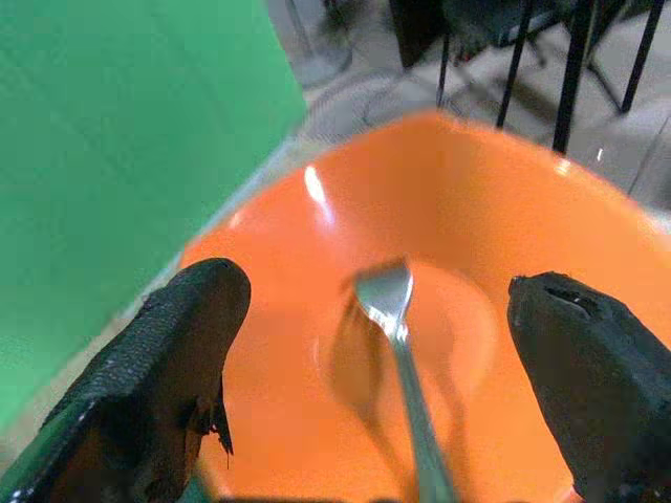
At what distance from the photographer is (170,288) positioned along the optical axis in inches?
3.12

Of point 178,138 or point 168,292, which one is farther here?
point 178,138

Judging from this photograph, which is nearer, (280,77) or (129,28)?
(129,28)

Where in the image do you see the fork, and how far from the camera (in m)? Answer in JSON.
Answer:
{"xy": [396, 324], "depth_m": 0.201}

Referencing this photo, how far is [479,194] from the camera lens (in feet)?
0.641

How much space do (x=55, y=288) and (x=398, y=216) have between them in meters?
0.204

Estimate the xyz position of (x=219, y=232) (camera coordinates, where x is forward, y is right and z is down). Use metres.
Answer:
(0.218, -0.061, -0.011)

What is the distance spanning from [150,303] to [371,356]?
0.140 meters

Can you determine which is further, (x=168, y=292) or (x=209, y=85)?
(x=209, y=85)

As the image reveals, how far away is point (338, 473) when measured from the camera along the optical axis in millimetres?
163

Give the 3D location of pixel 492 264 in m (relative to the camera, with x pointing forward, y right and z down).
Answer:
(0.194, 0.069, 0.005)

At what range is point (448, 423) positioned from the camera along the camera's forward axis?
0.174 m

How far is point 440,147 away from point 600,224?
7.9 cm

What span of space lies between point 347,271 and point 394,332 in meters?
0.044

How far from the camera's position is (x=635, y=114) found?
3.723 ft

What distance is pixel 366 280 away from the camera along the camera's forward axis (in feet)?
0.732

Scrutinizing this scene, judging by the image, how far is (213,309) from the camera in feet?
0.267

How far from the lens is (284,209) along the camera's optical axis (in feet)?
0.738
